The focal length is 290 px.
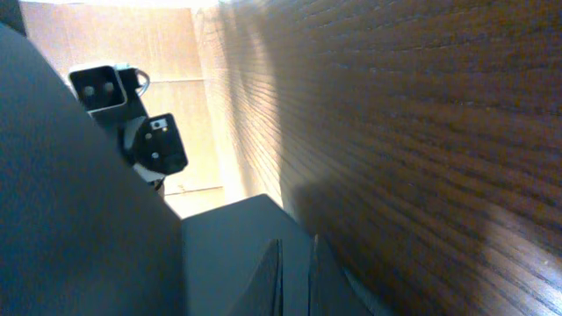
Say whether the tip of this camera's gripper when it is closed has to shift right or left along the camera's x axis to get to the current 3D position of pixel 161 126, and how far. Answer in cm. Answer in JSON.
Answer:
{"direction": "left", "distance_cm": 12.7}

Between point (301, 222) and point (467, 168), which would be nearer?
point (467, 168)

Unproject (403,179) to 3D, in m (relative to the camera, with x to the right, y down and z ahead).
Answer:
(0.047, 0.009, 0.107)

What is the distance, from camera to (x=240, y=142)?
45.2 cm

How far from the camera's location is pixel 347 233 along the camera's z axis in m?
0.161

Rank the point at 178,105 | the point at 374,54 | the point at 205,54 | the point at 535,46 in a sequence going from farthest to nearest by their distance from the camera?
the point at 178,105 > the point at 205,54 > the point at 374,54 > the point at 535,46

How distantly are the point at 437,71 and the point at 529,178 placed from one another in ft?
0.120

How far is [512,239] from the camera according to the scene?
0.072 meters

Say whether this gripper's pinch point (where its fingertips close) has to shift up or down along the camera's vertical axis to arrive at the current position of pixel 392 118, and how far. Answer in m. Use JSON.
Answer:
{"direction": "up", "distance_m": 0.049}

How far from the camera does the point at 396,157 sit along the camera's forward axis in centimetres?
10.8

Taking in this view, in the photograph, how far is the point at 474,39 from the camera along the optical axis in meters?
0.071

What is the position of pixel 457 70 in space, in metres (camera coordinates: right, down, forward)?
(0.049, -0.024, 0.077)

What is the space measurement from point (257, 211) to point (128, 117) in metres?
0.170

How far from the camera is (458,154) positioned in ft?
0.269

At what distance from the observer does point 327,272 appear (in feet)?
0.234

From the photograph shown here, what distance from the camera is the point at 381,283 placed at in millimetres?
137

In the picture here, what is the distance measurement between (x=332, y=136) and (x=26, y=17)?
1.001 m

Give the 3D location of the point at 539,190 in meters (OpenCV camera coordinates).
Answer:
(0.059, 0.008, 0.064)

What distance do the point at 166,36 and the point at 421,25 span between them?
934mm

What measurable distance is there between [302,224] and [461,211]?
0.159 meters

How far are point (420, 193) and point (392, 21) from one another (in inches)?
2.35

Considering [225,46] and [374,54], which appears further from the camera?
[225,46]

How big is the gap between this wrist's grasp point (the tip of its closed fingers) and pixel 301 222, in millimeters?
144

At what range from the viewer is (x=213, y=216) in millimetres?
248

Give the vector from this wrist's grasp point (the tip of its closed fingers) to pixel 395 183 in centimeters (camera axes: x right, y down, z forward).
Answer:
(4.6, -2.5, 1.7)

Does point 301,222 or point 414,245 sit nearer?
point 414,245

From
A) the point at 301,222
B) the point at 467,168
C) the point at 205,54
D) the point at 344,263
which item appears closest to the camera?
the point at 467,168
